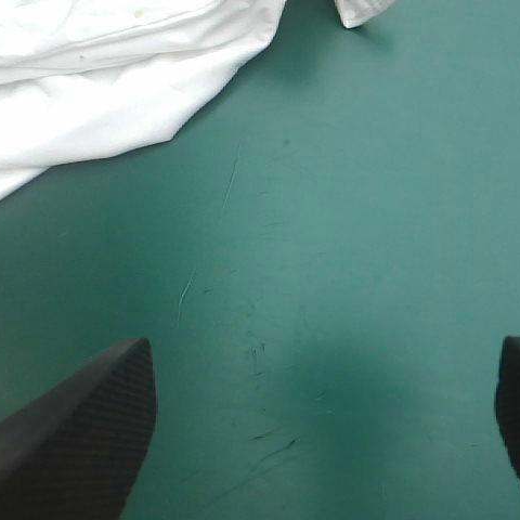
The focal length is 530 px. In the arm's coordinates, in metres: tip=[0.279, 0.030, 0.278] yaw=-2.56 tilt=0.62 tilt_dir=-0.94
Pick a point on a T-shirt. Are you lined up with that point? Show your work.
T-shirt: pixel (89, 76)
Where the gripper would land, going straight down: (329, 374)
Gap right in the image ≈ -0.156 m
Gap up in the image ≈ 0.185 m
Image right, in the arm's axes = (cos(yaw), sin(yaw)) = (cos(-2.56), sin(-2.56)) = (-0.836, -0.549)
Image up, in the arm's axes = (-sin(yaw), cos(yaw)) = (0.549, -0.836)
Move = gap right * image right + gap up * image up = -0.156 * (-0.836, -0.549) + 0.185 * (0.549, -0.836) = (0.232, -0.069) m
Goal = tip + move = (0.279, 0.030) + (0.232, -0.069) = (0.511, -0.039) m
Distance to move = sqrt(0.232^2 + (-0.069)^2) = 0.242 m
Lined up (within 0.02 m)? 0.242 >= 0.02, so no
